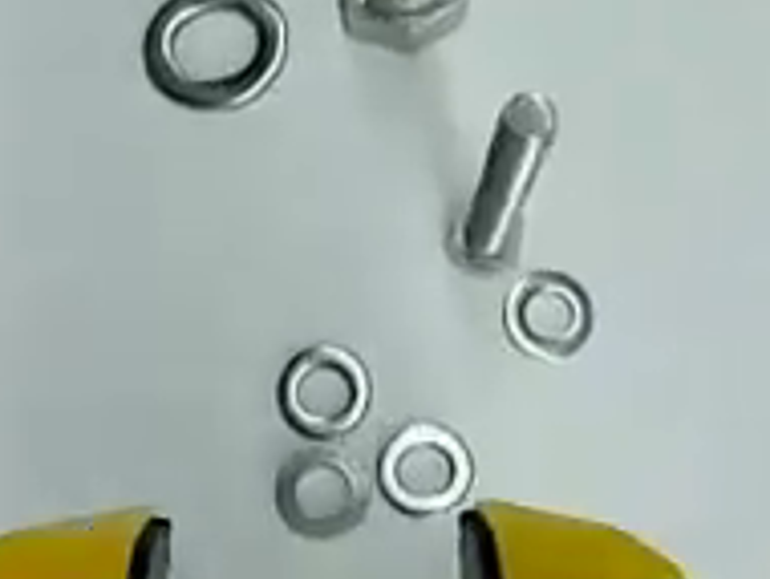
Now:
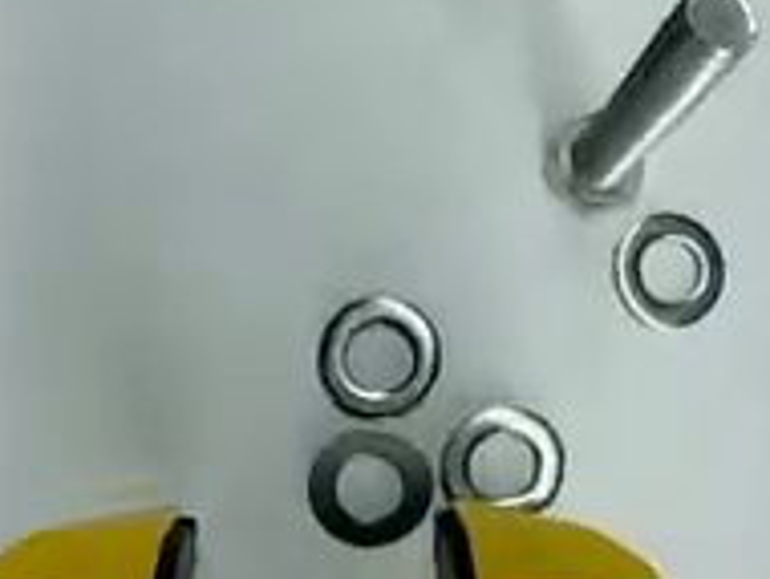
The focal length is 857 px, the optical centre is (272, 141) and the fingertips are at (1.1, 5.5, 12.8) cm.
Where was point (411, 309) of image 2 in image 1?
[348, 354]
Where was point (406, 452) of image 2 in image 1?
[349, 463]
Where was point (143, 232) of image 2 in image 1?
[138, 310]
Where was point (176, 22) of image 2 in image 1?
[160, 151]
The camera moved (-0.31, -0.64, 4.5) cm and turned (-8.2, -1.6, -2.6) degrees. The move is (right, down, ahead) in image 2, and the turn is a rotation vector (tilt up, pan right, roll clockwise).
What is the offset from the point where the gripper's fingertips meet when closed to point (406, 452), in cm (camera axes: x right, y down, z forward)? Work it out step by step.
In image 1: (349, 463)
Lens distortion: large, but it has little effect on this depth
With the camera's turn undone = (349, 463) rotated by (8.2, 1.6, 2.6) degrees = (358, 333)
Disparity in y = 333 - 452 = -119 px
Pixels from centre = 333 - 141 = 192 px
Depth = (focal length · move down - pixels from centre · move ahead) / disparity = (857 · (-0.64) - 192 · 4.5) / (-119) = (-548.48 - 864) / (-119) = -1412.48 / (-119) = 11.9 cm
Right of the camera ≈ 1.9 cm
Down from the camera ≈ 4.5 cm
Offset = (right, down, depth) - fingertips = (1.9, 4.5, 11.9) - (1.1, 5.5, 12.8) = (0.8, -1.0, -0.9) cm
Between the fingers? yes
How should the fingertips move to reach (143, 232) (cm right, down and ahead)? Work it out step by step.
In image 1: (138, 310)
Lens distortion: too large to triangulate
Depth ≈ 14.2 cm
Right of the camera = (x - centre x) · depth / focal length = (143 - 272) · 14.2 / 857 = -2.1 cm
Down from the camera = (y - centre y) · depth / focal length = (232 - 141) · 14.2 / 857 = 1.5 cm
Offset = (right, down, depth) - fingertips = (-2.1, 1.5, 14.2) - (1.1, 5.5, 12.8) = (-3.2, -4.0, 1.4) cm
Between the fingers? no
